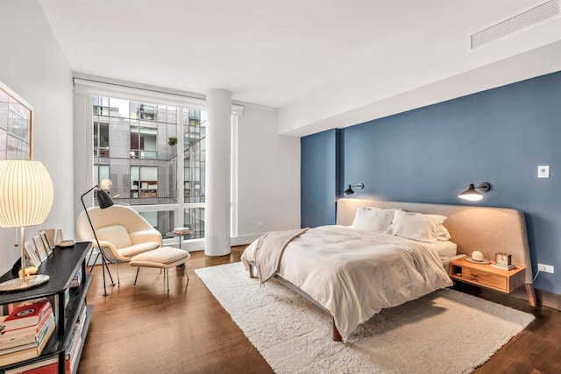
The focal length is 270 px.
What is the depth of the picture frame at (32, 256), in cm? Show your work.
Opposite edges: (25, 242), (38, 267)
Physical size ~ 18.9 cm
Apparent size = sqrt((38 - 25)**2 + (267 - 242)**2) = 28 px
Depth = focal length * physical size / apparent size = 270 * 18.9 / 28 = 182.2 cm
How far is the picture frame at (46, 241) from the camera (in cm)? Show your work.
Opposite edges: (41, 231), (51, 253)
Physical size ~ 19.0 cm
Apparent size = sqrt((51 - 41)**2 + (253 - 231)**2) = 24 px
Depth = focal length * physical size / apparent size = 270 * 19.0 / 24 = 213.8 cm
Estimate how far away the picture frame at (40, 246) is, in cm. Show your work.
Opposite edges: (36, 235), (45, 259)
Physical size ~ 19.1 cm
Apparent size = sqrt((45 - 36)**2 + (259 - 235)**2) = 26 px
Depth = focal length * physical size / apparent size = 270 * 19.1 / 26 = 198.3 cm
